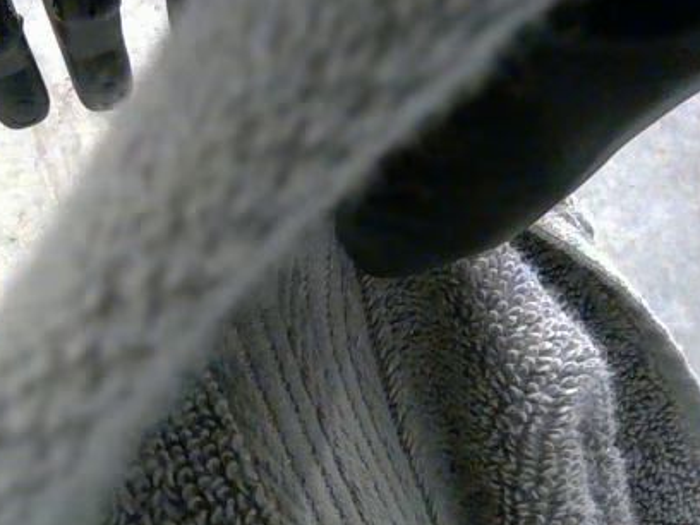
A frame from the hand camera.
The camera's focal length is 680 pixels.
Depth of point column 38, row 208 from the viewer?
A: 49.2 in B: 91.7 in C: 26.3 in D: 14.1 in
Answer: C
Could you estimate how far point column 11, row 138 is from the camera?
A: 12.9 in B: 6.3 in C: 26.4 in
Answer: C
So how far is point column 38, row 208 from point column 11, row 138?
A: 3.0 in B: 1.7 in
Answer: A
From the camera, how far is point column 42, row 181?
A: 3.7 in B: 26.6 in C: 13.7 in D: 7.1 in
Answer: B
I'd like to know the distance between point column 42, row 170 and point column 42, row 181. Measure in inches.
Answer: 0.4 in
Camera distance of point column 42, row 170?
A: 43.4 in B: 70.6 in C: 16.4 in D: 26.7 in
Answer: D
